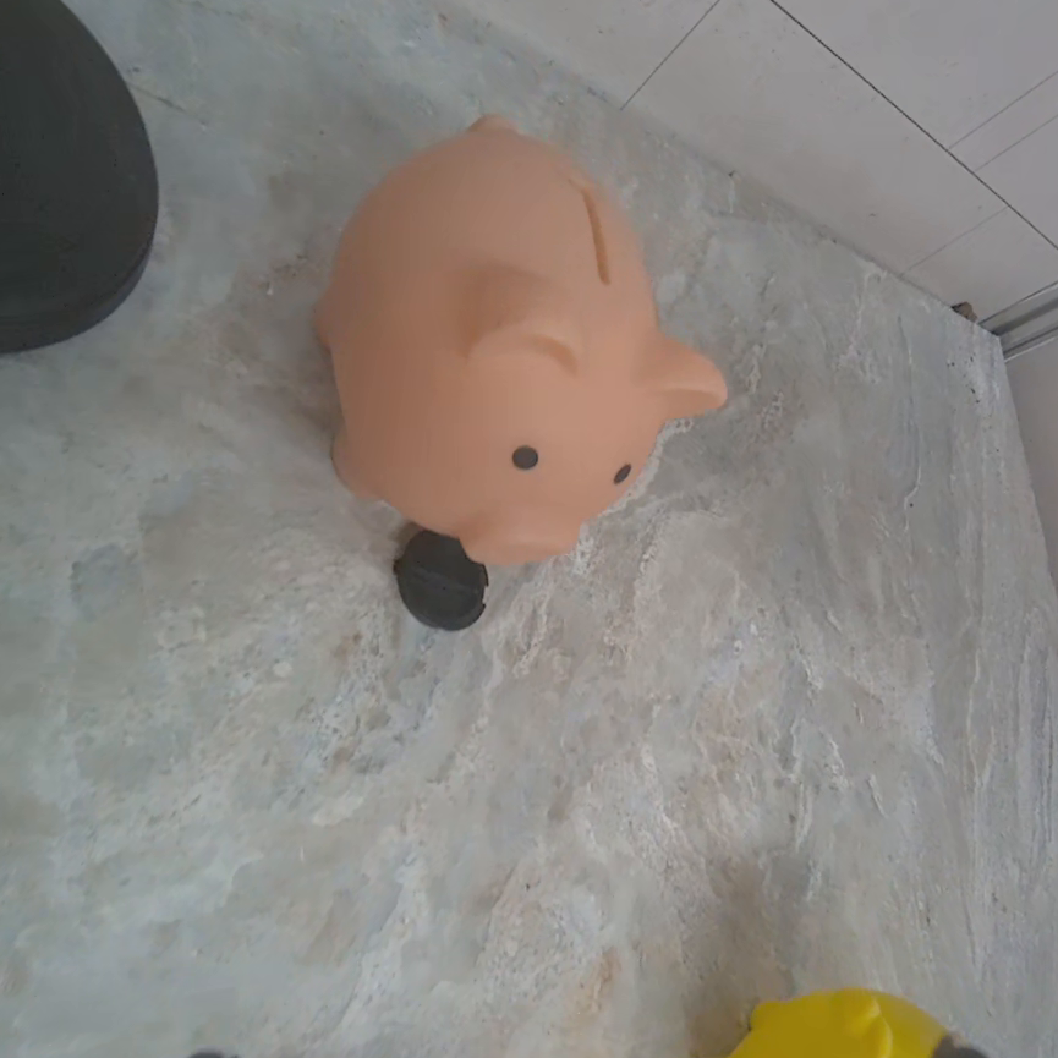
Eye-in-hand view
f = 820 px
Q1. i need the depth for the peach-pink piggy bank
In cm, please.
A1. 20.9

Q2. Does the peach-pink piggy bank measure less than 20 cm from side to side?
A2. yes

